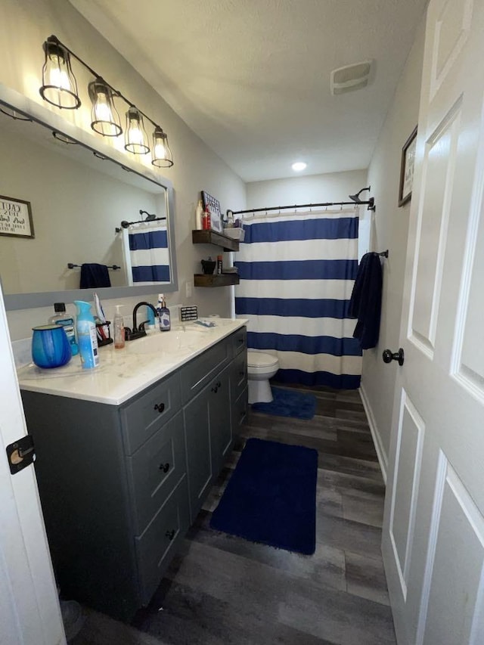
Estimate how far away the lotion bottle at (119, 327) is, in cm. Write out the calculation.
Edges: (118, 305), (119, 349)
Real span ≈ 21.0 cm
Span in pixels = √((119 − 118)² + (349 − 305)²) = 44 px
Focal length ≈ 260 px
Distance from the camera = focal length × real span ÷ span in pixels = 260 × 21.0 ÷ 44 = 124.1 cm
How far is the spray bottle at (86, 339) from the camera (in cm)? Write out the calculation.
Edges: (82, 300), (90, 369)
Real span ≈ 25.9 cm
Span in pixels = √((90 − 82)² + (369 − 300)²) = 69 px
Distance from the camera = focal length × real span ÷ span in pixels = 260 × 25.9 ÷ 69 = 97.6 cm
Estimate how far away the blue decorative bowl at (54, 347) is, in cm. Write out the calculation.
Edges: (51, 325), (51, 369)
Real span ≈ 15.8 cm
Span in pixels = 369 − 325 = 44 px
Distance from the camera = focal length × real span ÷ span in pixels = 260 × 15.8 ÷ 44 = 93.4 cm
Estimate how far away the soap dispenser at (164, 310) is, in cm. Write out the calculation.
Edges: (160, 294), (166, 331)
Real span ≈ 23.3 cm
Span in pixels = √((166 − 160)² + (331 − 294)²) = 37 px
Distance from the camera = focal length × real span ÷ span in pixels = 260 × 23.3 ÷ 37 = 163.7 cm
